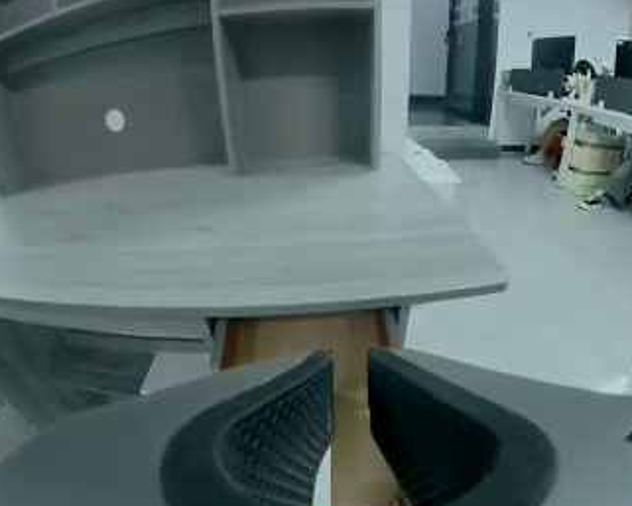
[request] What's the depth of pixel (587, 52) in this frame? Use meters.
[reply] around 2.29 m
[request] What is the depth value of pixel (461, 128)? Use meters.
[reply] around 3.03 m
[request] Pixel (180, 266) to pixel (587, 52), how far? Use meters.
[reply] around 4.69 m
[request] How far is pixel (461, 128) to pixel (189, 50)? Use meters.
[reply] around 3.38 m
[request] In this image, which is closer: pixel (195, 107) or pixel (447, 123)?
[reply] pixel (195, 107)
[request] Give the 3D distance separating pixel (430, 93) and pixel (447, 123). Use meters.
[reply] around 0.51 m
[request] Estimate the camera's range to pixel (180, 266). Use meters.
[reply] around 0.29 m
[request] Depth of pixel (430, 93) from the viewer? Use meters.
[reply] around 3.35 m
